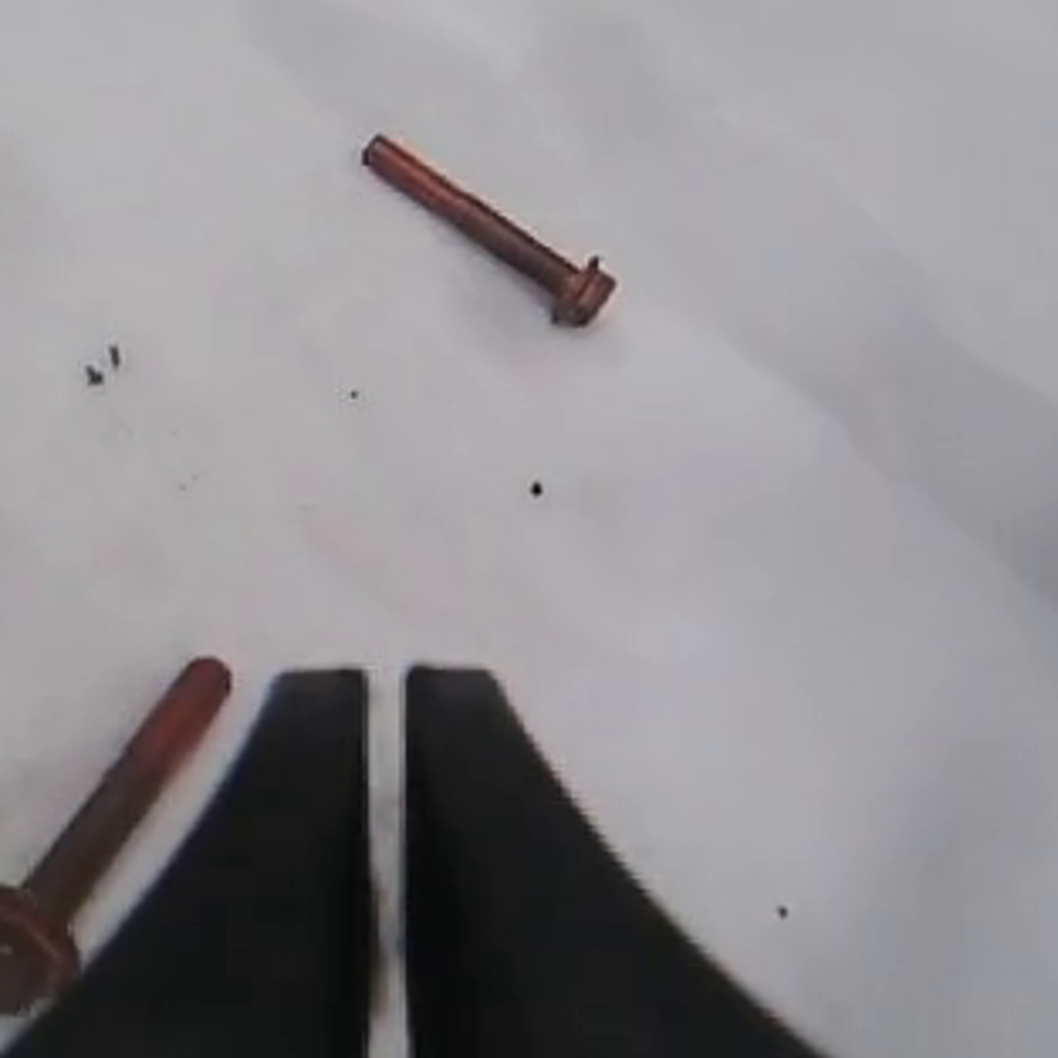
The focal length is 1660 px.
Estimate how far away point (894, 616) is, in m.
0.415
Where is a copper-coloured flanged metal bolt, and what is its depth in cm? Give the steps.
Pixel: (576, 289)
Opposite edges: (393, 140), (600, 310)
Span in the image = sqrt((600 - 393)**2 + (310 - 140)**2) = 268 px
Actual span ~ 6.8 cm
Depth = focal length * actual span / span in the image = 1660 * 6.8 / 268 = 42.1 cm
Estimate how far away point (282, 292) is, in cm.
37.4
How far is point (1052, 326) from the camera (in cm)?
55.1
